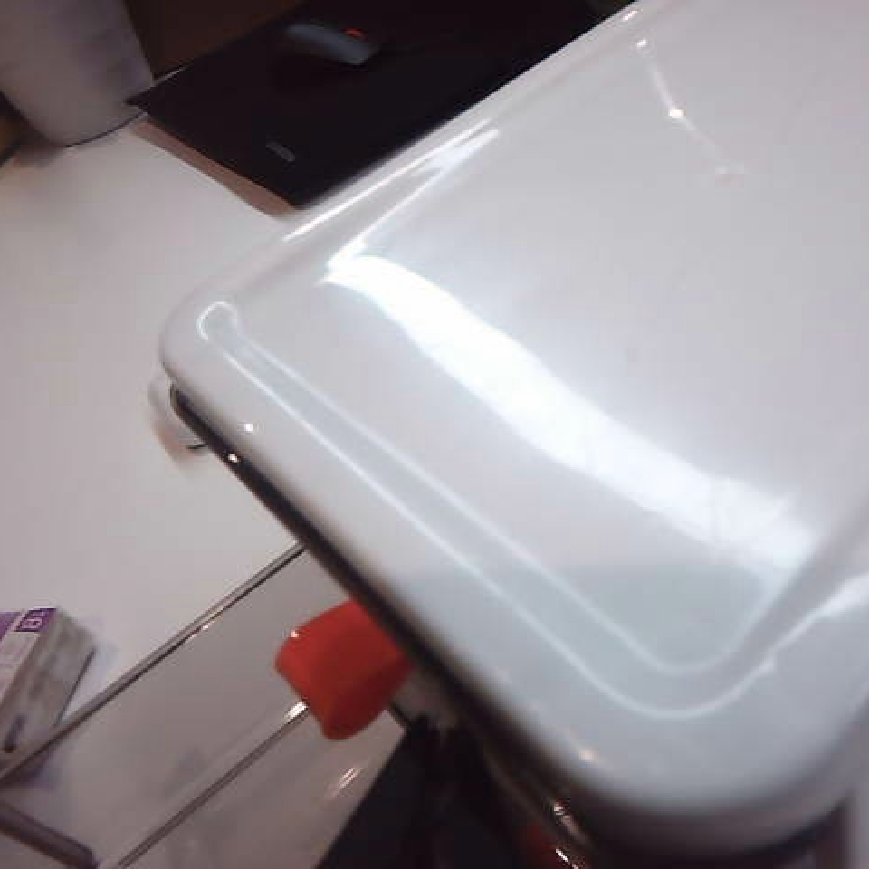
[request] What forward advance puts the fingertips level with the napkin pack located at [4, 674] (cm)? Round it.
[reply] roughly 13 cm
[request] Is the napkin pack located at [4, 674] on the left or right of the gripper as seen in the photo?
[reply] left
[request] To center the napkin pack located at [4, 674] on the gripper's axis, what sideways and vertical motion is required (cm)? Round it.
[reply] left 17 cm; down 14 cm
